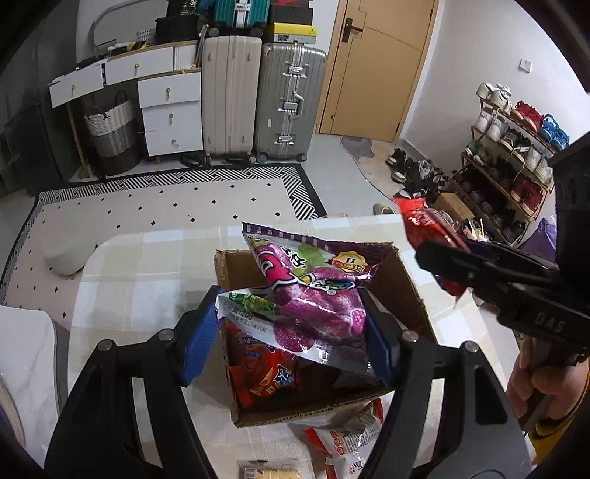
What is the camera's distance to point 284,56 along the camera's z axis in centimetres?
107.5

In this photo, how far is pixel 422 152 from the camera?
2216mm

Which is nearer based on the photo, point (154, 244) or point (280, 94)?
point (154, 244)

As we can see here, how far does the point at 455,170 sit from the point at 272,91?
6.210ft

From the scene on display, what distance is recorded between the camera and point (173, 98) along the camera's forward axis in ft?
3.631

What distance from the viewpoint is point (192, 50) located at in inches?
36.70

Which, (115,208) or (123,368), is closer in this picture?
(123,368)

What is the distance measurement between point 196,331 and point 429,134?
2.805m

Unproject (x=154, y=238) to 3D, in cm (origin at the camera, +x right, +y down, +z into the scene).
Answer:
(-26.2, 1.6, 38.9)

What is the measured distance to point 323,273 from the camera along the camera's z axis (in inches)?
5.32

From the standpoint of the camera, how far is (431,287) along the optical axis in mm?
409

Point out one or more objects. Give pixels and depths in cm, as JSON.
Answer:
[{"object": "purple bag", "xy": [317, 306], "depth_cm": 11.3}, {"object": "cardboard box", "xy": [406, 280], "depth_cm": 26.7}]

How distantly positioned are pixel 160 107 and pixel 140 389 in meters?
1.488

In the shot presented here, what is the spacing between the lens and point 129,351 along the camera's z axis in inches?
2.56

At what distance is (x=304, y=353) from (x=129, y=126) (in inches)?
70.20

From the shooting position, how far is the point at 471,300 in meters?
0.386

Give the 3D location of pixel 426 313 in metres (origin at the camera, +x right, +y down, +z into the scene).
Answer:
(0.168, 0.102, 0.229)
